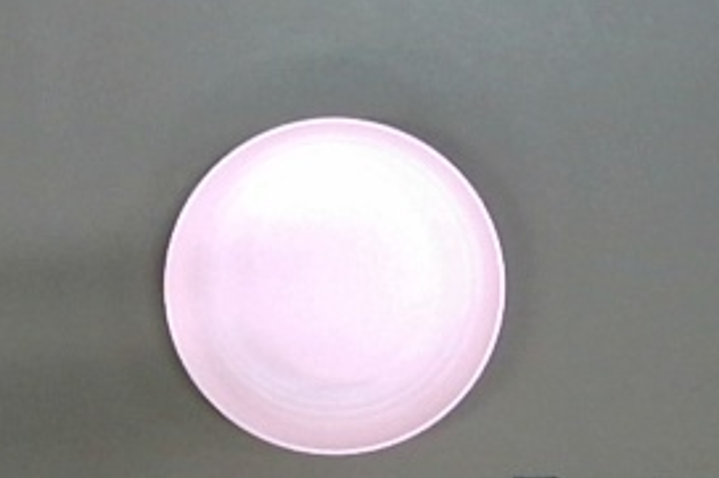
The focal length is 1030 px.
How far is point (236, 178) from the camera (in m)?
0.60
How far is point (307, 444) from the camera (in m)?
0.60
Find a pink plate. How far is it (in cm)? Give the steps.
Pixel: (334, 254)
Edge pixels: (165, 286), (503, 286)
Size in pixels = 503 - 165 = 338 px
Actual size: about 19.6 cm
Distance from the camera = focal length * actual size / size in pixels = 1030 * 19.6 / 338 = 59.7 cm
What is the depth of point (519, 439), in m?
0.61
